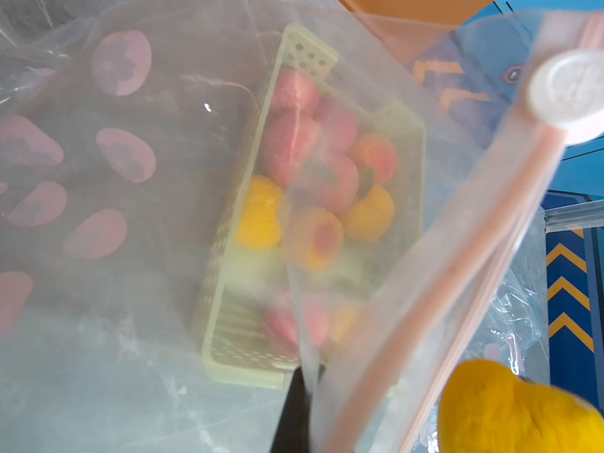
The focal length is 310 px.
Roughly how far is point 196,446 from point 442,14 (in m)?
0.595

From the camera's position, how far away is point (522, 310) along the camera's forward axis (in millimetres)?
615

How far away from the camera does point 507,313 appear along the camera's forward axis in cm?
58.0

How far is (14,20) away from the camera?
0.797 feet

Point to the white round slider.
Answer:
(575,93)

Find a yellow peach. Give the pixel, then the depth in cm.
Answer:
[523,428], 12.1 cm

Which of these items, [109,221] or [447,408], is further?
[109,221]

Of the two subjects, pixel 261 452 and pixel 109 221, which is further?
pixel 261 452

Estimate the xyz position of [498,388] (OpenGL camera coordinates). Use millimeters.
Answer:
(83, -63, -132)

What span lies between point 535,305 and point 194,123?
731mm

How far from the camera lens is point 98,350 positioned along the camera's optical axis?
24.9cm

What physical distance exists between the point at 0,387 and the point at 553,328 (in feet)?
3.139

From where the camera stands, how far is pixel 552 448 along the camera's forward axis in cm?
11.5

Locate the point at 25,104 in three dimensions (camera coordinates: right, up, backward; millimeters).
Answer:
(-211, 88, -241)

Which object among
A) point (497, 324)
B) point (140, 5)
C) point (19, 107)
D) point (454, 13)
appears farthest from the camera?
point (497, 324)

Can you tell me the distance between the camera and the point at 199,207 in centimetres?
30.0

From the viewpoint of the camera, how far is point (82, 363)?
0.243 m

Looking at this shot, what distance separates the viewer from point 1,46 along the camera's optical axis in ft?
0.779

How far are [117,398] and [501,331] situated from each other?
0.591m
